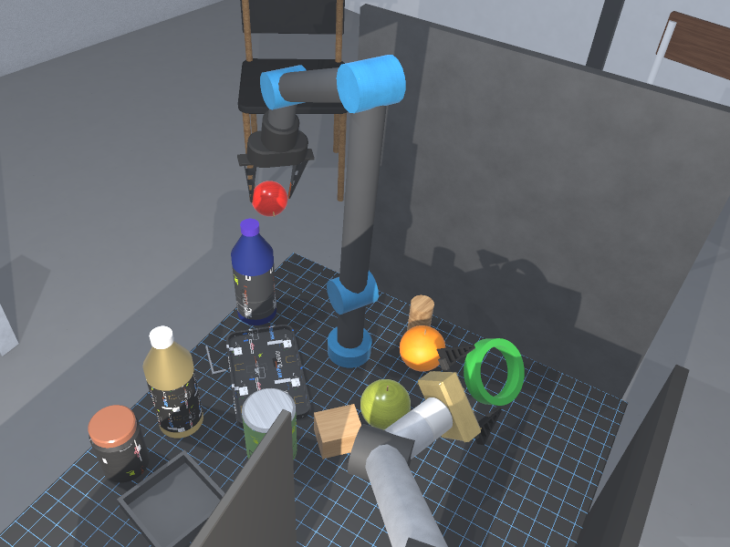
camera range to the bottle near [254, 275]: 109 cm
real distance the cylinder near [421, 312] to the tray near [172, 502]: 49 cm
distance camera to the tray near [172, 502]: 93 cm
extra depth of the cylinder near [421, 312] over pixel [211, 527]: 64 cm
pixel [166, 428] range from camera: 99 cm
